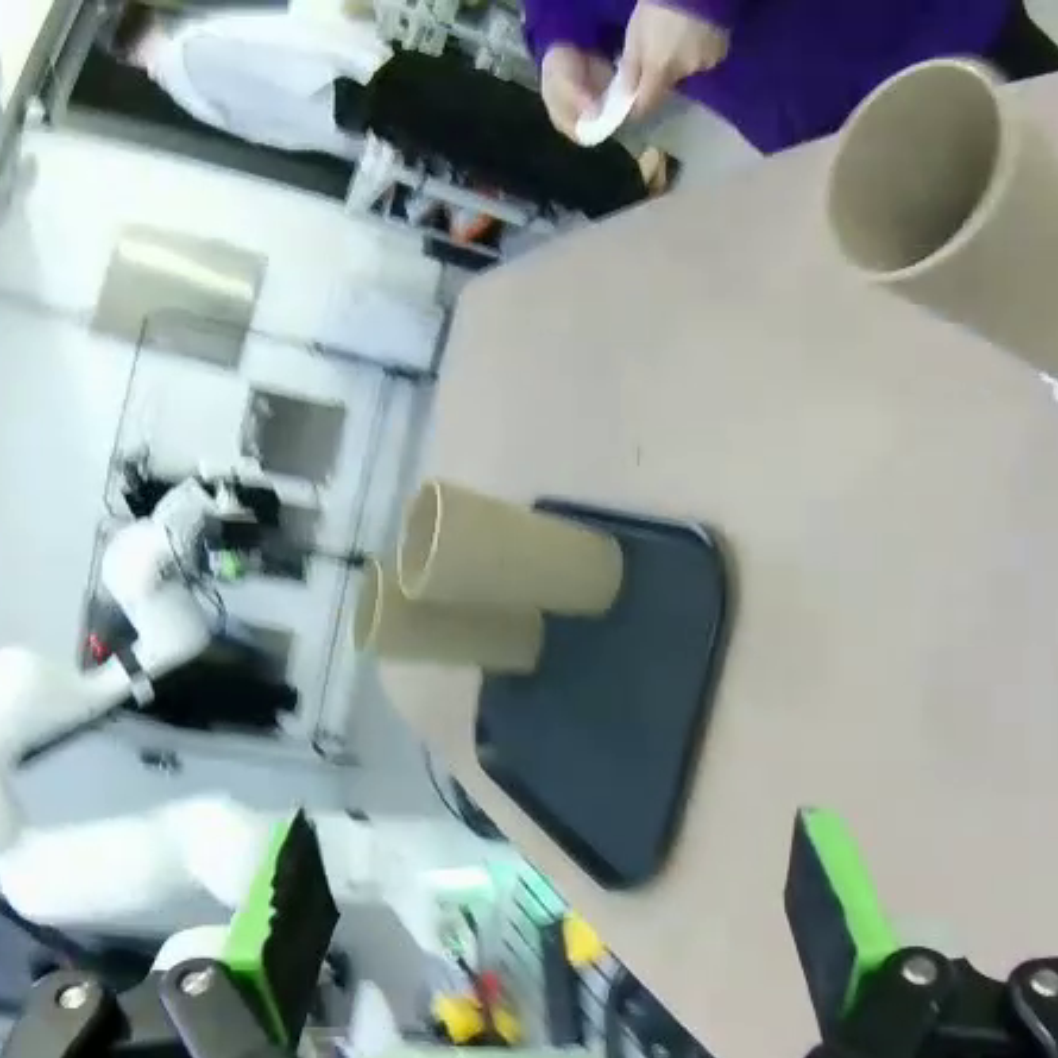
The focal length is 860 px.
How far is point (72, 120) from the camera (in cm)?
347.6
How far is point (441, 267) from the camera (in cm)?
438.9
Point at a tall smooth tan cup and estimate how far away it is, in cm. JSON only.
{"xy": [1002, 255], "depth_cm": 22.5}
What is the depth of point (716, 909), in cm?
50.0
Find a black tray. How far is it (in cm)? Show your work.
Location: (586, 738)
Edges: (559, 839), (641, 517)
Size in the image = sqrt((641 - 559)**2 + (839 - 517)**2) = 332 px
Physical size ~ 26.0 cm
Depth = focal length * physical size / size in the image = 860 * 26.0 / 332 = 67.3 cm
